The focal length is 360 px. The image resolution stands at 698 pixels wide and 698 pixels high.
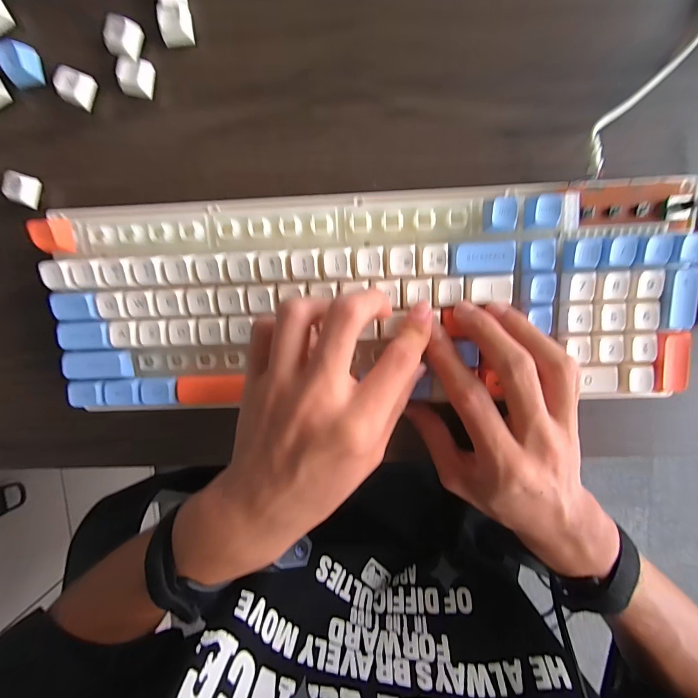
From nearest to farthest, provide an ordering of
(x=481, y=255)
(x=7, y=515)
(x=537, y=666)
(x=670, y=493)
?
1. (x=481, y=255)
2. (x=537, y=666)
3. (x=7, y=515)
4. (x=670, y=493)

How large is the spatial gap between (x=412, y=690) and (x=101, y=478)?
82.4 centimetres

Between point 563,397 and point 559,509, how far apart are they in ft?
0.24

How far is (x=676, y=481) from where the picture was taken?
0.98 m

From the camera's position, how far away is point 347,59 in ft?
0.75

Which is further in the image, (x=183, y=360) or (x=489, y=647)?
(x=489, y=647)

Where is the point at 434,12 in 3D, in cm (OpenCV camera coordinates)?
(5.4, -20.9, 22.0)

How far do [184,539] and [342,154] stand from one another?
0.25 meters

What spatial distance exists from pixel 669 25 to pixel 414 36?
0.497 ft

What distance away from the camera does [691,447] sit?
3.242 feet

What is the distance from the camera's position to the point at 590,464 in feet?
3.48

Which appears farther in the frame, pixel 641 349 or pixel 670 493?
pixel 670 493

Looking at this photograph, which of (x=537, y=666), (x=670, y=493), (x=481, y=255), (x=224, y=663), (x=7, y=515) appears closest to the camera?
(x=481, y=255)

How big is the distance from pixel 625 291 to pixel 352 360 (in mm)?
166

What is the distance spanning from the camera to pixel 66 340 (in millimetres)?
232

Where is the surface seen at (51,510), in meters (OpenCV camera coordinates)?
(-0.587, 0.319, 0.727)

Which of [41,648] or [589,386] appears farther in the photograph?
[41,648]

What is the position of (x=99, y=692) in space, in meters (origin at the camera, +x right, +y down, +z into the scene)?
(-0.181, 0.251, 0.265)

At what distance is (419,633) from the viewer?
28.9 centimetres

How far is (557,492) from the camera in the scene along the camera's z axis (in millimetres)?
197

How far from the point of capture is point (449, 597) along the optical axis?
31.0 cm

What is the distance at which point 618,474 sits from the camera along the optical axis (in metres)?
1.04

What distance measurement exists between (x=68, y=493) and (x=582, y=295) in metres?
0.96
